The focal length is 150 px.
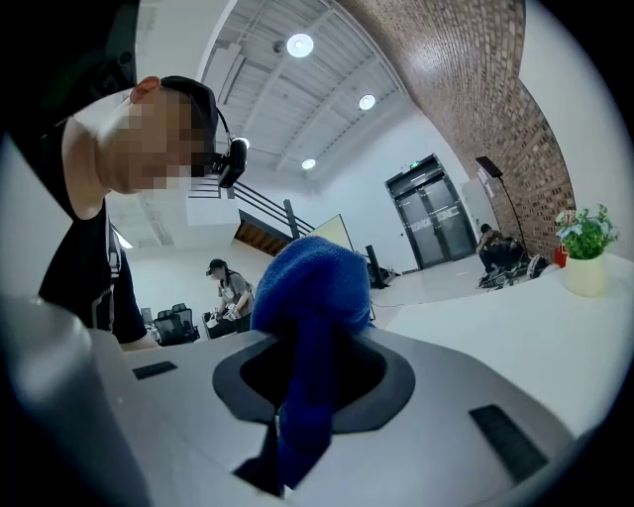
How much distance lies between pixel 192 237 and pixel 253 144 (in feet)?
13.552

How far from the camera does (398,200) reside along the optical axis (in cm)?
459.3

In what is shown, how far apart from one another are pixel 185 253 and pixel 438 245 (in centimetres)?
727.6

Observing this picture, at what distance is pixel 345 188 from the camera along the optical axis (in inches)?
231.13

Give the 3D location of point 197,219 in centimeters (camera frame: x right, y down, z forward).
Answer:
(-237.1, -61.7, 248.0)

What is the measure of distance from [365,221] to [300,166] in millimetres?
4109

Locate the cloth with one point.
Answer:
[312,287]

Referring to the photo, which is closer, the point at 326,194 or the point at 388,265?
the point at 388,265

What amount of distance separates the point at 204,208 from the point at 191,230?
1.716ft

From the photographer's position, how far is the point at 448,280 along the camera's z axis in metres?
2.451

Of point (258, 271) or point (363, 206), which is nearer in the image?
point (258, 271)

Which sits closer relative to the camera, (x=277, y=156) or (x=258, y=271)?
(x=258, y=271)

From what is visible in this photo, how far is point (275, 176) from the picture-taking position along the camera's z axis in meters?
5.974

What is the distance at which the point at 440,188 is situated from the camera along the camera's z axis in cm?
359.0

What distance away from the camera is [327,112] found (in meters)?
4.183

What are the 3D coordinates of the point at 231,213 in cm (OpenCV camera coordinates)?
(-190.7, -82.4, 301.8)

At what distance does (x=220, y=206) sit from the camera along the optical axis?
287.4 cm

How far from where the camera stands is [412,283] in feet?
10.902
